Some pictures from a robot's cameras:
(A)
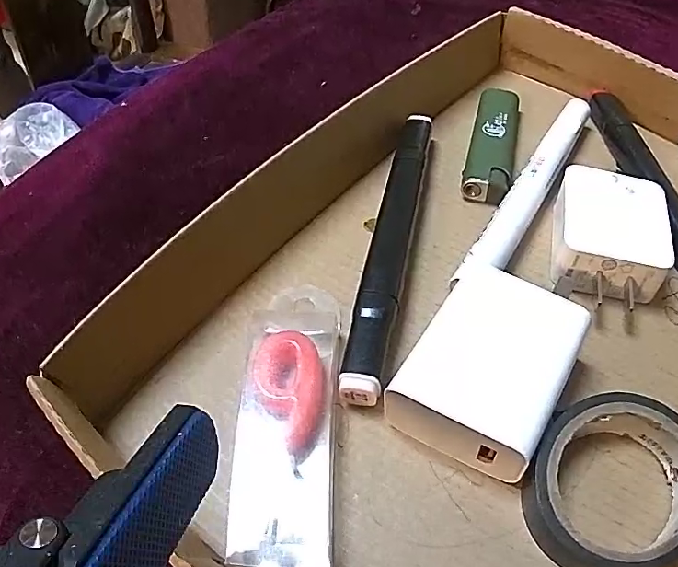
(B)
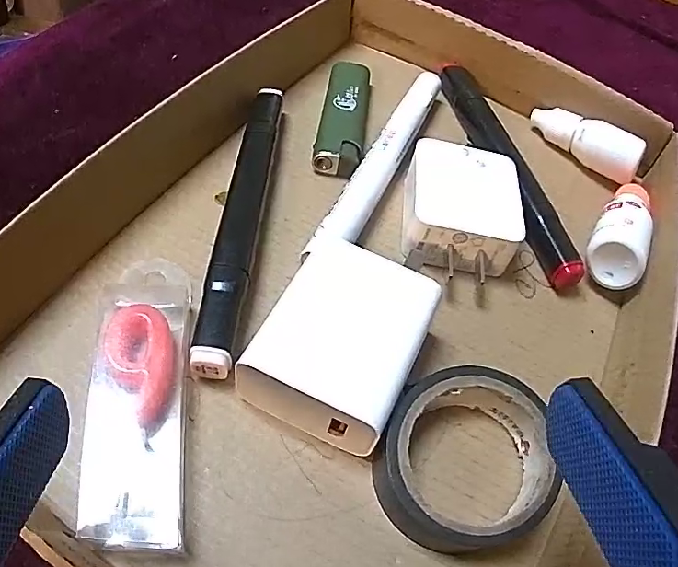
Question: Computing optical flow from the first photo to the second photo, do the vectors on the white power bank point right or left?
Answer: left

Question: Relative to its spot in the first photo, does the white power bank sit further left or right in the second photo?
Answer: left

